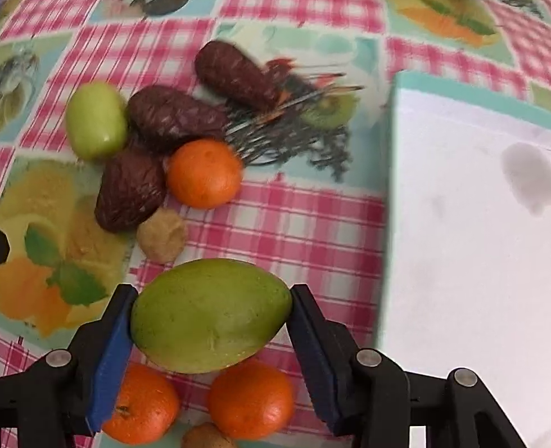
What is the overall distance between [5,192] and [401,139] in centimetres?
25.2

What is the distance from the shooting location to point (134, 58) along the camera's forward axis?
210mm

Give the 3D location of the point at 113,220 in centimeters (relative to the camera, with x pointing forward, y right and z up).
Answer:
(15.3, -7.8, 0.1)

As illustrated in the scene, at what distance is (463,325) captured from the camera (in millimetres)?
153

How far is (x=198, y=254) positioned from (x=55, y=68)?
0.194 m

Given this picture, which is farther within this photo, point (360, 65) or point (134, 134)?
point (360, 65)

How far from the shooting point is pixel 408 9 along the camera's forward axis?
0.220m

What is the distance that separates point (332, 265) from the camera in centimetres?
16.6

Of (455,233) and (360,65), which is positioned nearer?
(455,233)

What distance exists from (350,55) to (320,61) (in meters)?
0.022

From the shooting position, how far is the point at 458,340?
5.92 inches

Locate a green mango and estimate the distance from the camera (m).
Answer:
(211,314), 0.093 m

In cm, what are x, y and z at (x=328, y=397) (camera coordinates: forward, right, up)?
(7.3, 1.4, -4.0)

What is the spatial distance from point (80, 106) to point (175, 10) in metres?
0.124

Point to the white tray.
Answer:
(510, 277)

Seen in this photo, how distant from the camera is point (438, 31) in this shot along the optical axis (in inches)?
8.35

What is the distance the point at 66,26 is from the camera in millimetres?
224

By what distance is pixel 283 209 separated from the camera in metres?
0.174

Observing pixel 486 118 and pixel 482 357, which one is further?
pixel 486 118
